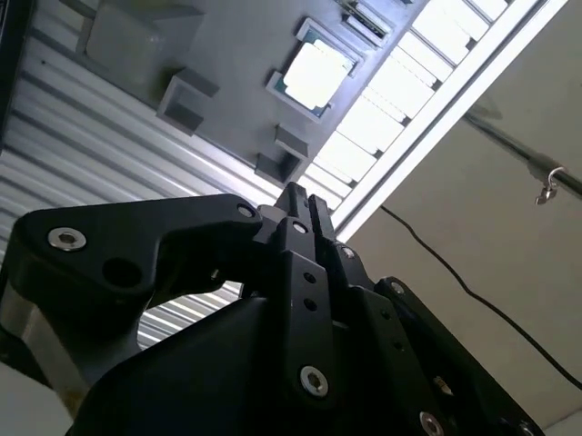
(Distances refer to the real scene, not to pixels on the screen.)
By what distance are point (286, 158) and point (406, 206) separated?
1060mm

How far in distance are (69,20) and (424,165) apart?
1135 millimetres

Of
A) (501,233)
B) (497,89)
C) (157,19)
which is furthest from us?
(501,233)

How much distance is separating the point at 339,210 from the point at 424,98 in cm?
13.7

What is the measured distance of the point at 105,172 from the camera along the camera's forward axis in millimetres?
365

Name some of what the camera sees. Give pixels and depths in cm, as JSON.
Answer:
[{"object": "cpu", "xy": [316, 74], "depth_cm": 29.5}]

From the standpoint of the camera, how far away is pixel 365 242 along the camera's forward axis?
4.669 feet

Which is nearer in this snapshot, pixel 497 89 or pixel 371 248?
pixel 497 89

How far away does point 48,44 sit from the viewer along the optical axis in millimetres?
303

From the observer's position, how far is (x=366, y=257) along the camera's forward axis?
4.810 ft

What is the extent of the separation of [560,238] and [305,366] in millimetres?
1670

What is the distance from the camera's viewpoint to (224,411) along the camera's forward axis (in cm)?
5.7

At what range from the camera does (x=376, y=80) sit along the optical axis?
1.043 ft

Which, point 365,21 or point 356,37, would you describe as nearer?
point 365,21

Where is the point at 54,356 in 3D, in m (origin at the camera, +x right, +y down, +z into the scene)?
(-0.042, 0.025, 0.063)

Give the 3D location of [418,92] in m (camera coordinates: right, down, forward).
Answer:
(0.116, -0.113, 0.323)

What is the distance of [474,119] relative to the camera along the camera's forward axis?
25.85 inches

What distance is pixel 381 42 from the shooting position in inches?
10.75
